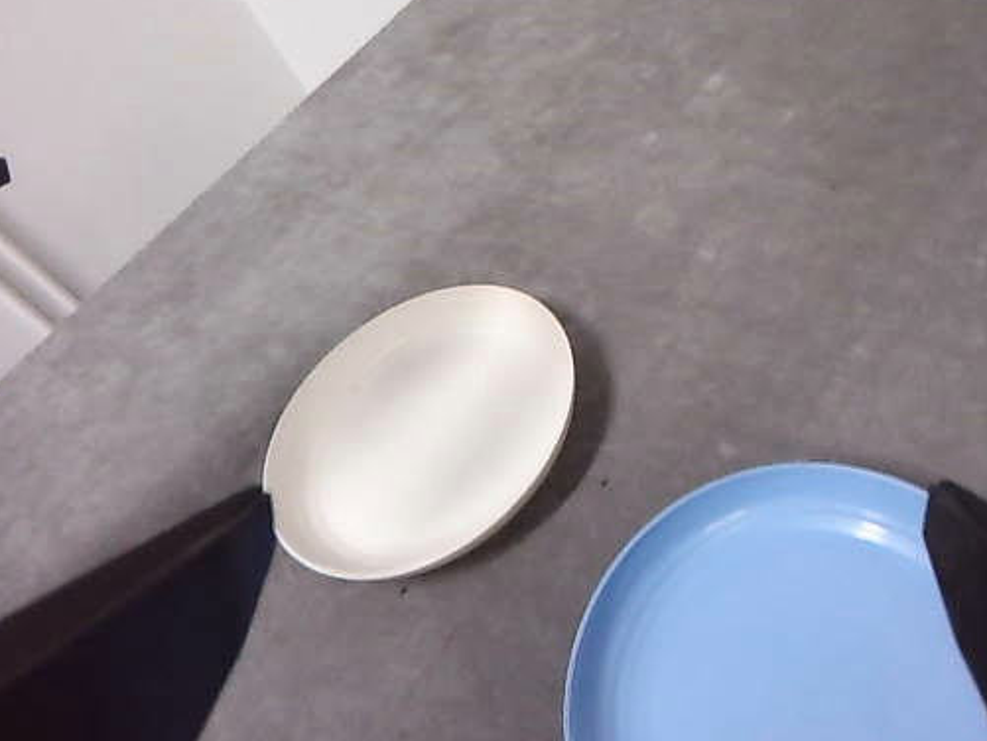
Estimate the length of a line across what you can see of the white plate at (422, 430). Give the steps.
Real span ~ 20.0 cm
Edge pixels: (297, 557), (547, 307)
Span in the image = sqrt((547 - 297)**2 + (557 - 307)**2) = 354 px
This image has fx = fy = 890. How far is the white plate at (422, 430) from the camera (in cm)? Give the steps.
Distance = focal length * real span / span in the image = 890 * 20.0 / 354 = 50.3 cm
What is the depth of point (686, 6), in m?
0.76
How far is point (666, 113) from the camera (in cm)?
67.0
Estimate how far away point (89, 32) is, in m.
1.30
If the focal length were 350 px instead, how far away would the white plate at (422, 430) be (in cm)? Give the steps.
Distance = focal length * real span / span in the image = 350 * 20.0 / 354 = 19.8 cm
